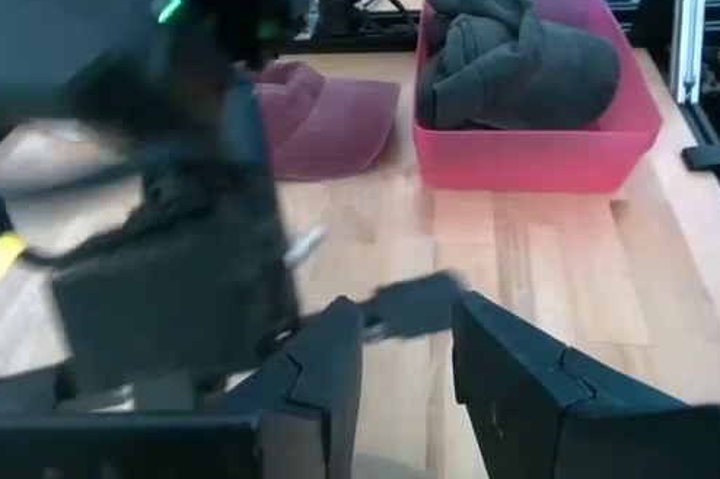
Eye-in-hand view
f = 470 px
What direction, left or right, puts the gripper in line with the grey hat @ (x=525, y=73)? Right
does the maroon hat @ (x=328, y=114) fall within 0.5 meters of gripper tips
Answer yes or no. Yes
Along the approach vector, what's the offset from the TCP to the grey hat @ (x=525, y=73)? Roughly 0.312 meters
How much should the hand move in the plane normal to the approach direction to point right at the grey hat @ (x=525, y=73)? 0.126 meters right / 0.038 meters up
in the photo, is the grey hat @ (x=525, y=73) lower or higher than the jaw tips Higher
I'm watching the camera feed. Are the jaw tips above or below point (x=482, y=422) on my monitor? Above
